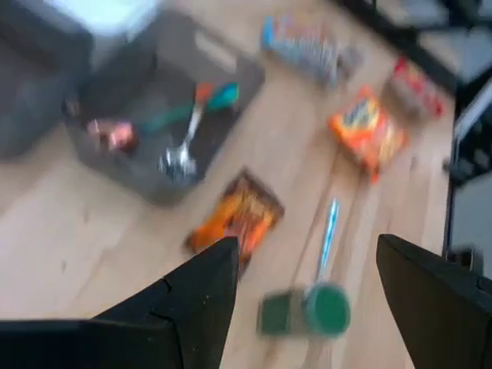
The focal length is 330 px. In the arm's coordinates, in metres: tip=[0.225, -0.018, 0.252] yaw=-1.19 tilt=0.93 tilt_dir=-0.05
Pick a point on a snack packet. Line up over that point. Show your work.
Snack packet: pixel (237, 217)
Where the gripper would land: (156, 316)
Error right in the image ≈ 0.067 m
Error up in the image ≈ 0.103 m
Image right, in the arm's axes = (cos(yaw), sin(yaw)) = (cos(-1.19), sin(-1.19)) = (0.372, -0.928)
Image up, in the arm's axes = (-sin(yaw), cos(yaw)) = (0.928, 0.372)
Move = error right × image right + error up × image up = 0.067 × (0.372, -0.928) + 0.103 × (0.928, 0.372) = (0.121, -0.024) m
Goal = tip + move = (0.225, -0.018) + (0.121, -0.024) = (0.346, -0.042) m
Distance to move = √(0.121² + (-0.024)²) = 0.123 m
Lined up before moving (within 0.02 m)? 0.123 ≥ 0.02, so no
